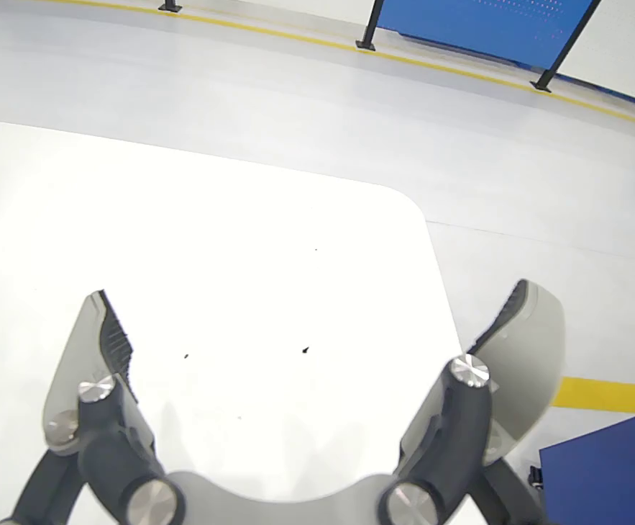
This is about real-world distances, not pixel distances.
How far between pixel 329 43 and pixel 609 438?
2.699 metres

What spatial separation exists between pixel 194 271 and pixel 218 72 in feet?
6.684

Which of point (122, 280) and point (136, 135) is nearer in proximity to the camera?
point (122, 280)

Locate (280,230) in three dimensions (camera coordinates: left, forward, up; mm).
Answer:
(40, 354, 33)

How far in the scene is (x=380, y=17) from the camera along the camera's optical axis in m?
2.430

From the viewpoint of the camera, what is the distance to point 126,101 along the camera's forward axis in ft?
5.296

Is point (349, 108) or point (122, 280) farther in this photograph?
point (349, 108)

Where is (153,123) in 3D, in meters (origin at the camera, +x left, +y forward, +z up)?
(0.757, 1.541, 0.636)

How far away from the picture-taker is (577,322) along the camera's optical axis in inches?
50.15

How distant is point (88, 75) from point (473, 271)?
208.4 cm

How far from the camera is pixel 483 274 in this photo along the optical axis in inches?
52.68

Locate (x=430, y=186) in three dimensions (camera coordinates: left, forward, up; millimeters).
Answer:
(-517, 1639, 350)

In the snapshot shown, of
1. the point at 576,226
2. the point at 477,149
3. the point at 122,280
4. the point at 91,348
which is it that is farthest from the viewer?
the point at 477,149

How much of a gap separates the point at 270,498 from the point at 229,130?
165.1cm

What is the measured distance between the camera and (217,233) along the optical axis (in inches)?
13.12

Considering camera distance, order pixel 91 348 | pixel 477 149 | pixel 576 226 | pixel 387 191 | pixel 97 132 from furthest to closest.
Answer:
pixel 477 149 > pixel 576 226 > pixel 97 132 > pixel 387 191 > pixel 91 348

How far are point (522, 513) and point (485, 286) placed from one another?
1.355 meters

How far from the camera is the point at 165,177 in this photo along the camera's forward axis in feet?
1.217

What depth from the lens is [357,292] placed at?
0.322m

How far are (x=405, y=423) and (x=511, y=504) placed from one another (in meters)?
0.184

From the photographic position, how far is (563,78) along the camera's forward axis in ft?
9.502

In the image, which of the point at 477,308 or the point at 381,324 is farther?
the point at 477,308

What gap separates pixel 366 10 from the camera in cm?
239.1
